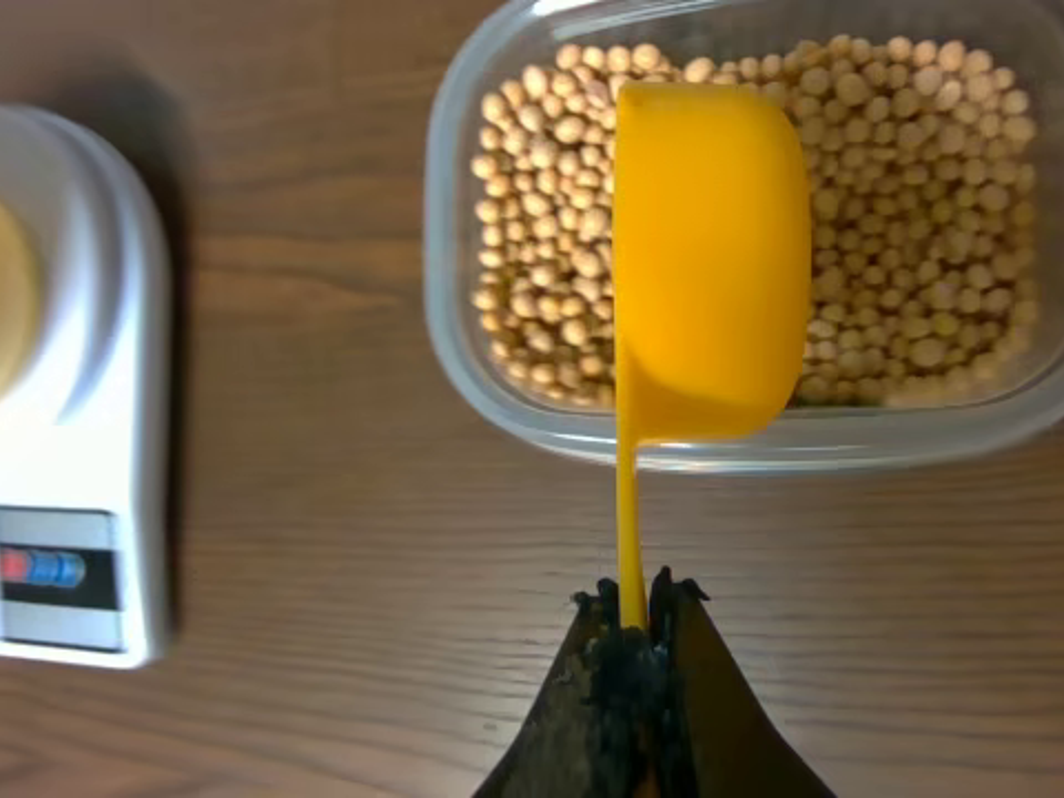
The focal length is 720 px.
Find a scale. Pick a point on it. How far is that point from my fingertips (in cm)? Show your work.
Where the fingertips would meet: pixel (616, 659), depth ~ 9.5 cm
Scale: pixel (41, 477), depth ~ 27.4 cm
Forward = object depth - fingertip depth = 27.4 - 9.5 = 17.9 cm
Right of the fingertips ~ -22.2 cm
Down from the fingertips ~ -0.3 cm
Total distance = sqrt(forward**2 + right**2 + down**2) = sqrt(17.9**2 + (-22.2)**2 + (-0.3)**2) = 28.5 cm
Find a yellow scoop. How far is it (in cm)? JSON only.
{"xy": [721, 269], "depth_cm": 10.8}
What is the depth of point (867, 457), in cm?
15.6
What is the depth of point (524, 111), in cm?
18.5
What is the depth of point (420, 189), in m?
0.265
